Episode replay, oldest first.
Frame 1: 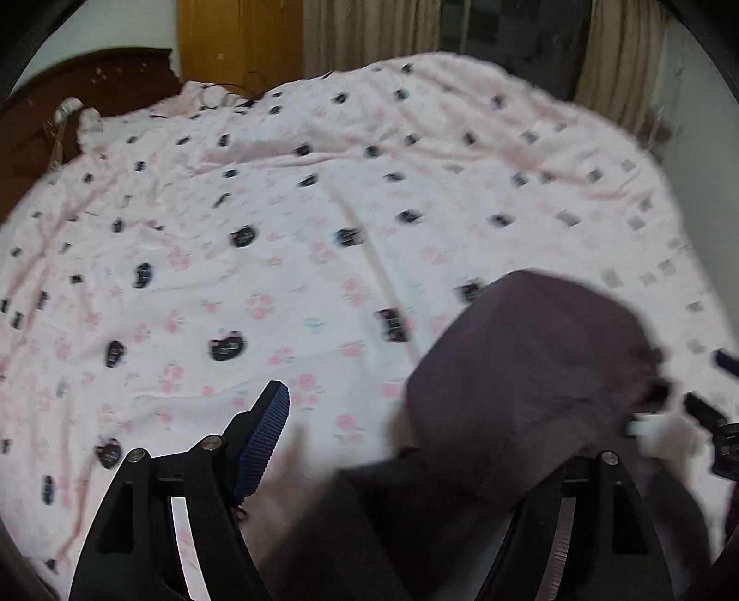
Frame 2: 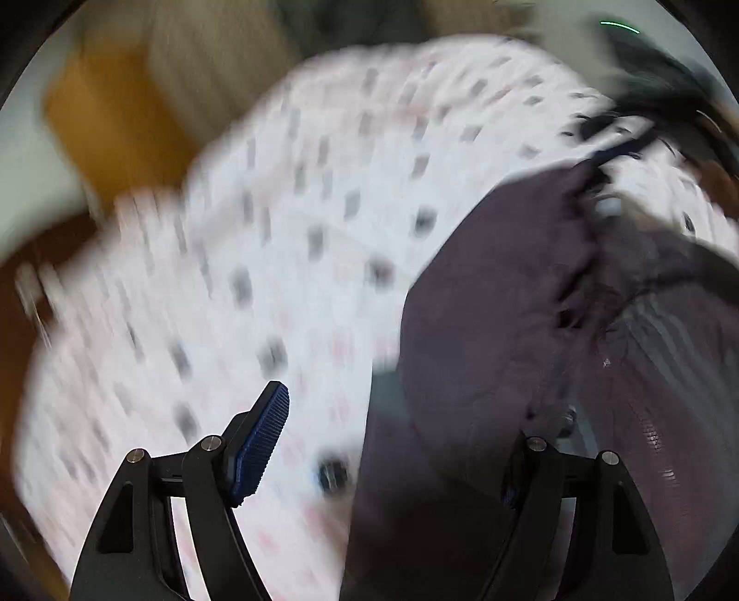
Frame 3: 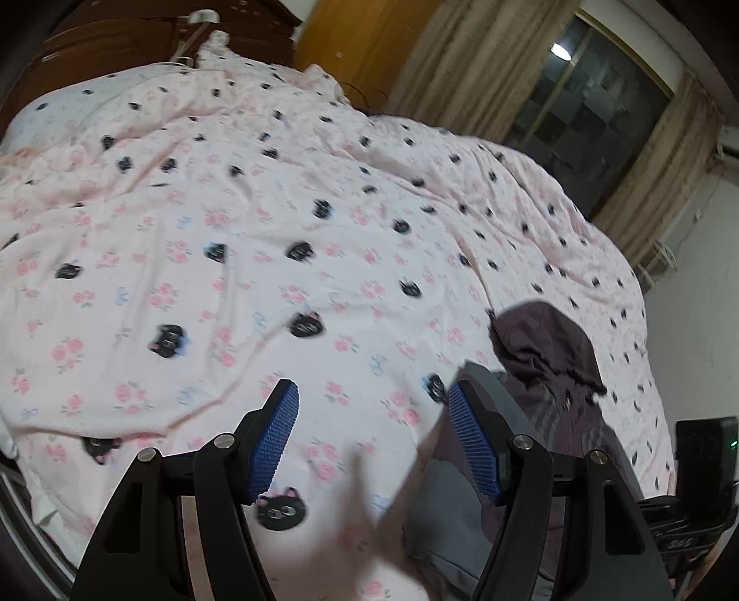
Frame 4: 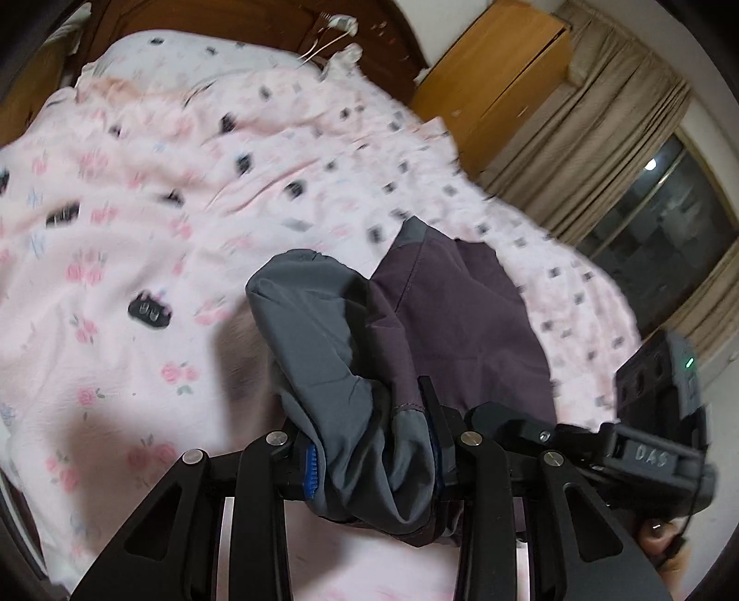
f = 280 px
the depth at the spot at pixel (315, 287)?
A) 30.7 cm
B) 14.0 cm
B) 14.0 cm
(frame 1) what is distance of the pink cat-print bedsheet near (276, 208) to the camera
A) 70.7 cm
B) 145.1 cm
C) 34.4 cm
C) 34.4 cm
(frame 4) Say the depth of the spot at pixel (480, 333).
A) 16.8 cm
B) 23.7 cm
A) 16.8 cm
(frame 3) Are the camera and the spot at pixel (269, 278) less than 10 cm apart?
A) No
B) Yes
A) No
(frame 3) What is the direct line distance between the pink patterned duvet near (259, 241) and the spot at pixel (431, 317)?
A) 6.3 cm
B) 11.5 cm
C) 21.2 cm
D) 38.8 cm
C) 21.2 cm
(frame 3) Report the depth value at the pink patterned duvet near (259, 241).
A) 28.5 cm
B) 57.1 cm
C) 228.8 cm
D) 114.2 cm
A) 28.5 cm
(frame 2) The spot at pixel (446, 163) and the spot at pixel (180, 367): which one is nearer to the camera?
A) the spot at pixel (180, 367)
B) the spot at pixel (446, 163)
A) the spot at pixel (180, 367)
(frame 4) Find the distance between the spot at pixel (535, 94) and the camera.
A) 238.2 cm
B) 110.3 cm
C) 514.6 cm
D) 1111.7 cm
B) 110.3 cm
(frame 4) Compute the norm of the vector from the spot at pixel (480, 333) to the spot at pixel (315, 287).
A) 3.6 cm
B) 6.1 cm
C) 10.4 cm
C) 10.4 cm
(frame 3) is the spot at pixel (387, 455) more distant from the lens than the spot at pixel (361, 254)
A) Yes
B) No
B) No
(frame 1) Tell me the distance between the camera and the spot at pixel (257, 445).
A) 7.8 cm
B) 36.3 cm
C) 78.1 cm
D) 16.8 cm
A) 7.8 cm
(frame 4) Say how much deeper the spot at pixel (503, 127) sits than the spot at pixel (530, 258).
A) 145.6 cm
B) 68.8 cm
B) 68.8 cm
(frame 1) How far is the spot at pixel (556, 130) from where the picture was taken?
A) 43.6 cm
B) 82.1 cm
A) 43.6 cm
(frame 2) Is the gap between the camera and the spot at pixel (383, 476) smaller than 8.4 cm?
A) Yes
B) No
B) No
